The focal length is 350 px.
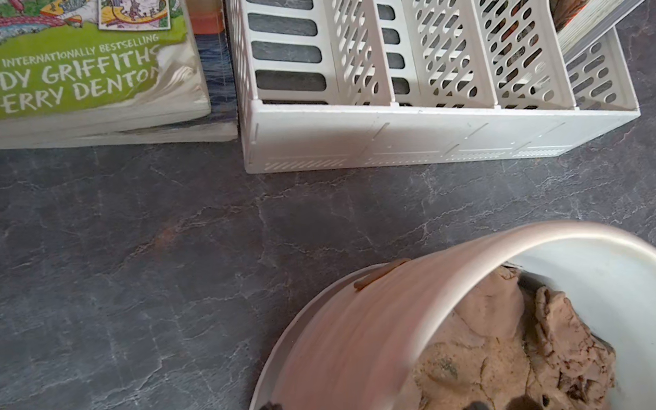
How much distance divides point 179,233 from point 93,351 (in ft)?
0.258

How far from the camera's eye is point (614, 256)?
131 mm

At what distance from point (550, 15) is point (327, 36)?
185mm

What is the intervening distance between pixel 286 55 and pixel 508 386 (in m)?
0.273

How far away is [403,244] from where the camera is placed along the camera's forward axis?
0.288 metres

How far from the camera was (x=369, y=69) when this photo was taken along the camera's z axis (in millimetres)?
241

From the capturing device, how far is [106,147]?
0.829 ft

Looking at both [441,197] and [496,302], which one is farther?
[441,197]

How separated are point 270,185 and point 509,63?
9.80 inches

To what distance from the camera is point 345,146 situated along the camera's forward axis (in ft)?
0.813

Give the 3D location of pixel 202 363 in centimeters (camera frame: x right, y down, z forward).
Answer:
(-7.8, 9.6, 23.3)

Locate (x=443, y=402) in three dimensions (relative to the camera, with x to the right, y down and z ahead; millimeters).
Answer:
(54, 85, 152)

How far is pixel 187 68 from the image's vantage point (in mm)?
214

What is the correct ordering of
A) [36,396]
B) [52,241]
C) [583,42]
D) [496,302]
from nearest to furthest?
[496,302], [36,396], [52,241], [583,42]

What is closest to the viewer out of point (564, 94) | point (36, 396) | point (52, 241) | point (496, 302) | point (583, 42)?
point (496, 302)

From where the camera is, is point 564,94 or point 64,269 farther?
point 564,94

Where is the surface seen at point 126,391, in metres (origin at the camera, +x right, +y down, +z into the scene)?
(-0.117, 0.104, 0.221)

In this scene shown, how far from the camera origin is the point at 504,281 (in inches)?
6.79

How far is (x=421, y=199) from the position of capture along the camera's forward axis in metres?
0.303

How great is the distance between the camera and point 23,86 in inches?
8.35

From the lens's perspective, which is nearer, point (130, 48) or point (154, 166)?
point (130, 48)

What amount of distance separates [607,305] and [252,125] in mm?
209

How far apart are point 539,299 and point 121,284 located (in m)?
0.246
